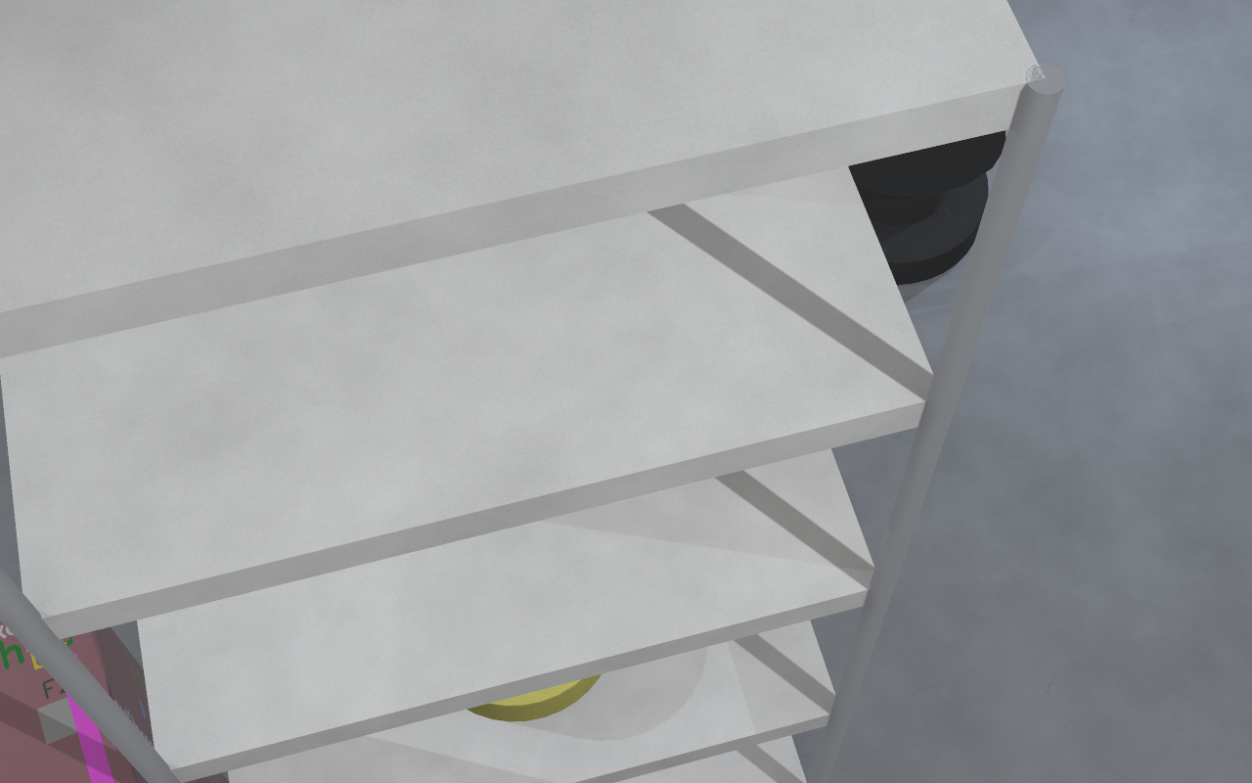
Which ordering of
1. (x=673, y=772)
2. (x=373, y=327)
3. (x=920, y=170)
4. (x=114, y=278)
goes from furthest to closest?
1. (x=920, y=170)
2. (x=673, y=772)
3. (x=373, y=327)
4. (x=114, y=278)

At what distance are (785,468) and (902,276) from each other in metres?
0.45

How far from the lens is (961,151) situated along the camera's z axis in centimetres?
102.1

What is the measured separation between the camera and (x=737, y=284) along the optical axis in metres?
0.56

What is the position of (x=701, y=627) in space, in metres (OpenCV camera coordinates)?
(0.030, 0.093, 0.667)

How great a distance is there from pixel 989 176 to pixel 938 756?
41.7cm

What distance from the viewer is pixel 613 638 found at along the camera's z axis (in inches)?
26.18

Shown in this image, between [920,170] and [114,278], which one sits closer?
[114,278]

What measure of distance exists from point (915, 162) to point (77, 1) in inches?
27.18

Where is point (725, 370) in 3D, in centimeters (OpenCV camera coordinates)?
(3.2, -0.7, 54.3)

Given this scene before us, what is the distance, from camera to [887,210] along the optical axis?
1.10 meters

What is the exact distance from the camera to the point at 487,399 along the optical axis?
53.9cm

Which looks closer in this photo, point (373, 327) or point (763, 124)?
point (763, 124)

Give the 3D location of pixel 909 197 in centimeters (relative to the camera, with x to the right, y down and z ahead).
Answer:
(18.2, -12.5, 108.9)

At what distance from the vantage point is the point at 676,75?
40.2cm

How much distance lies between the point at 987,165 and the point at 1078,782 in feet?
1.21

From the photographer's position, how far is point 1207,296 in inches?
44.42

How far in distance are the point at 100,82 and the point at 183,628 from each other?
12.54 inches

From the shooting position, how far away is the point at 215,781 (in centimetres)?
91.6

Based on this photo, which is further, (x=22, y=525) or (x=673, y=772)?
(x=673, y=772)

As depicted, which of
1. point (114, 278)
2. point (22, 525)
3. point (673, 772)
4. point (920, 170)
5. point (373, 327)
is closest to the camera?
point (114, 278)

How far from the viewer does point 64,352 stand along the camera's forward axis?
54.8 centimetres

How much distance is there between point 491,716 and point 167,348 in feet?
1.05
